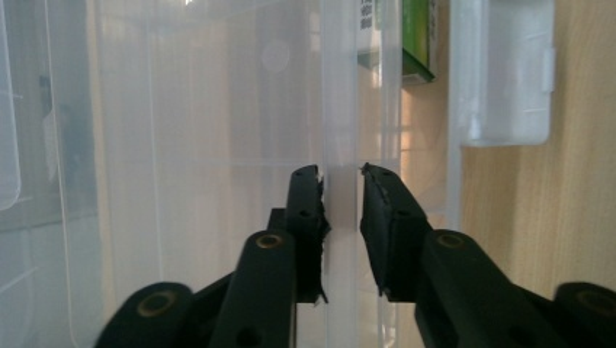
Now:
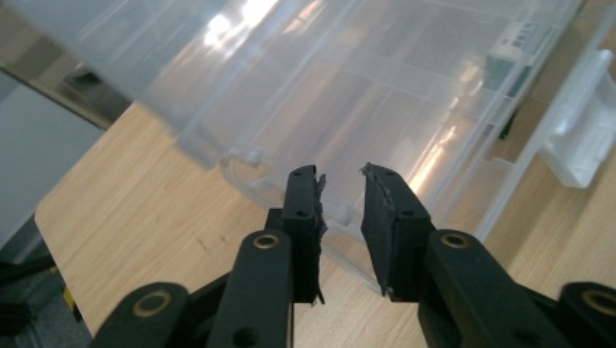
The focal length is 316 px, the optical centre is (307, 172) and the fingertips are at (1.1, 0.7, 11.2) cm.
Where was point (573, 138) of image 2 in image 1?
[504, 82]
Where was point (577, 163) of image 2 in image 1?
[524, 108]
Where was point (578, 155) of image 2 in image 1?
[522, 98]
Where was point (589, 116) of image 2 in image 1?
[509, 38]
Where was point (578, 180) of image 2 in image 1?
[536, 132]
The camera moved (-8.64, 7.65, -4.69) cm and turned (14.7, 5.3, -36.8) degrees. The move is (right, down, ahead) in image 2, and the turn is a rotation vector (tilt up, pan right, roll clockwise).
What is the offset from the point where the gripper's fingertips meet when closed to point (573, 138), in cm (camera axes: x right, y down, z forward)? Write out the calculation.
In image 1: (504, 82)
Lens distortion: small
Corrected for the turn = (504, 82) rotated by (-14.7, -5.3, 36.8) degrees = (458, 282)
Parallax in y = 282 - 138 = 144 px
Pixels from centre = 282 - 172 = 110 px
Depth = (focal length * move down - pixels from centre * move ahead) / parallax = (316 * 7.65 - 110 * (-4.69)) / 144 = (2417.4 - (-515.9)) / 144 = 2933.3 / 144 = 20.4 cm
Right of the camera ≈ 17.4 cm
Down from the camera ≈ -2.2 cm
From the fingertips = (right, down, depth) - fingertips = (17.4, -2.2, 20.4) - (1.1, 0.7, 11.2) = (16.3, -2.9, 9.2) cm
Between the fingers? no
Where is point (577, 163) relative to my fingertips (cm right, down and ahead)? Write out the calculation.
In image 1: (524, 108)
Lens distortion: small
Corrected for the turn = (524, 108) rotated by (-14.7, -5.3, 36.8) degrees = (462, 316)
Parallax in y = 316 - 163 = 153 px
Pixels from centre = 316 - 172 = 144 px
Depth = (focal length * move down - pixels from centre * move ahead) / parallax = (316 * 7.65 - 144 * (-4.69)) / 153 = (2417.4 - (-675.36)) / 153 = 3092.76 / 153 = 20.2 cm
Right of the camera ≈ 17.5 cm
Down from the camera ≈ -0.6 cm
From the fingertips = (right, down, depth) - fingertips = (17.5, -0.6, 20.2) - (1.1, 0.7, 11.2) = (16.4, -1.3, 9.0) cm
Between the fingers? no
